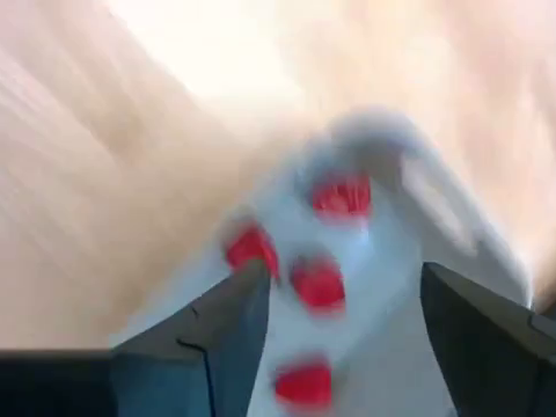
* **pixel (x=349, y=370) depth value:** 24.3 centimetres
* **point-to-point distance pixel (x=257, y=329)–pixel (x=115, y=308):** 14.4 centimetres
* **pixel (x=257, y=329) or pixel (x=408, y=125) farther away:** Pixel (x=408, y=125)
* **nearer of pixel (x=513, y=197) and pixel (x=115, y=308):** Pixel (x=115, y=308)
* **distance camera to pixel (x=305, y=291):** 21.9 centimetres
* **estimated depth of pixel (x=270, y=226):** 21.3 centimetres
